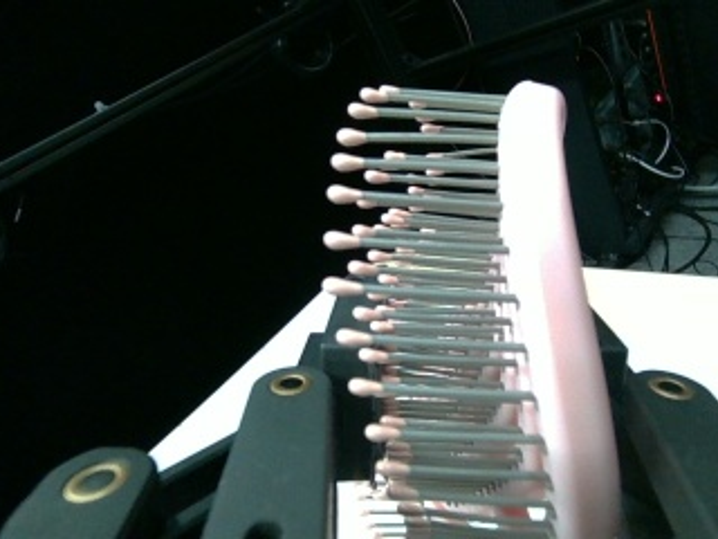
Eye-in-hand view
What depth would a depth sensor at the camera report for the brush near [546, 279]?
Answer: 6.4 centimetres.
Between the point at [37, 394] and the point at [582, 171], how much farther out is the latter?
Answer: 22.7 centimetres.
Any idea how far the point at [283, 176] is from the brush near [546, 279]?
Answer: 111.9 centimetres.
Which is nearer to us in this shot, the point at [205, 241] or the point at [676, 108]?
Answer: The point at [205, 241].
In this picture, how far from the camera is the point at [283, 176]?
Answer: 114.4 centimetres.
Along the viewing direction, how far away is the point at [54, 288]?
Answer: 92.8 centimetres.
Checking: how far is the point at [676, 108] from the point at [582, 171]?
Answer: 49.6 centimetres.
